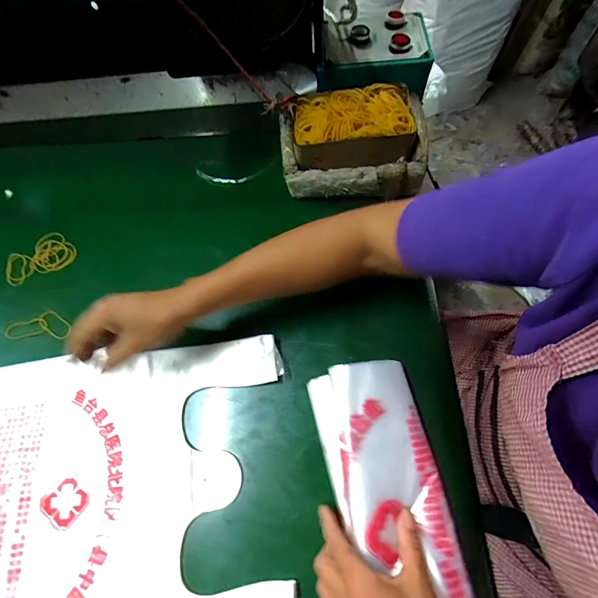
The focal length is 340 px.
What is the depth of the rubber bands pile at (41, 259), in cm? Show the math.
Endpoints: (5, 280), (73, 244)
Physical span ≈ 11.3 cm
Span in pixels = √((73 − 5)² + (280 − 244)²) = 77 px
Distance = focal length × physical span ÷ span in pixels = 340 × 11.3 ÷ 77 = 49.9 cm
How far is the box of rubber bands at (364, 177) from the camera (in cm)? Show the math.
Endpoints: (280, 142), (428, 142)
Physical span ≈ 21.7 cm
Span in pixels = 428 − 280 = 148 px
Distance = focal length × physical span ÷ span in pixels = 340 × 21.7 ÷ 148 = 49.9 cm
